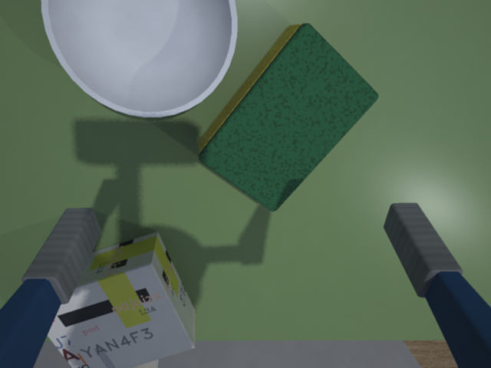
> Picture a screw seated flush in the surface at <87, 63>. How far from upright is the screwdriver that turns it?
Around 56 degrees.
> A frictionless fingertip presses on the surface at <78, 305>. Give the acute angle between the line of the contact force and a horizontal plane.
Around 90 degrees.
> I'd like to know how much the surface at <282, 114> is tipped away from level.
Around 0 degrees.
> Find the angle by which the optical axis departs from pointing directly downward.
Around 25 degrees.
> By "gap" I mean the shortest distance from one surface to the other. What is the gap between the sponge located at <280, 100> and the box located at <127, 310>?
Around 0.07 m.
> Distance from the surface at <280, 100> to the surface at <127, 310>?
Around 0.17 m.
